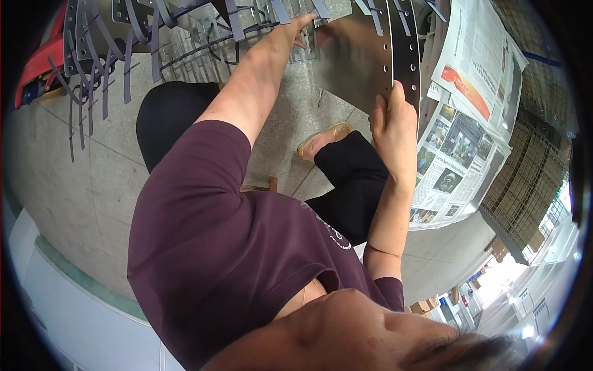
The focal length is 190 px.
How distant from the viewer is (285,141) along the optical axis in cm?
75.1

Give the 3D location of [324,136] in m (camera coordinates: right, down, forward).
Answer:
(0.115, -0.170, 0.696)

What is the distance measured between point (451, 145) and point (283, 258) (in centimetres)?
61.7

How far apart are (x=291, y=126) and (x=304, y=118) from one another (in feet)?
0.199

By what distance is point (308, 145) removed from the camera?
70.0cm

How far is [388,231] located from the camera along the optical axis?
0.297 meters

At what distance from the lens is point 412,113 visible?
0.198 metres

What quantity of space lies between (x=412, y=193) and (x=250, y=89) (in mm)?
274

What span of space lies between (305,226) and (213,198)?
14.1 cm

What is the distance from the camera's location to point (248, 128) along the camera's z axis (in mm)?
197

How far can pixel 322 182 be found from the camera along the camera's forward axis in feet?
2.967

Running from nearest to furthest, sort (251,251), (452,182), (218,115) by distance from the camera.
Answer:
(251,251) → (218,115) → (452,182)

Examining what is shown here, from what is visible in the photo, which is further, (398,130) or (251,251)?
(398,130)

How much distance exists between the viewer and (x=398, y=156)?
0.217m

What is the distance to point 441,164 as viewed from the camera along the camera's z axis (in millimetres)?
483

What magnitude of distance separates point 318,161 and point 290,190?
0.315 metres

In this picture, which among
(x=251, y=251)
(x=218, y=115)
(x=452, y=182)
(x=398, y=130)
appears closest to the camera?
(x=251, y=251)

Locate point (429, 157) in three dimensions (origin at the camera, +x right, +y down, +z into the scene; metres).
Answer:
(0.414, -0.074, 0.469)

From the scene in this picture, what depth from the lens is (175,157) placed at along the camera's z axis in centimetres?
14.2

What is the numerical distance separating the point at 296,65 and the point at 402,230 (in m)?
0.601

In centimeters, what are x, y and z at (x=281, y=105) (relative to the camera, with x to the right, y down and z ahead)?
(-4.5, -28.5, 66.4)

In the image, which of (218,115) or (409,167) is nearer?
(218,115)
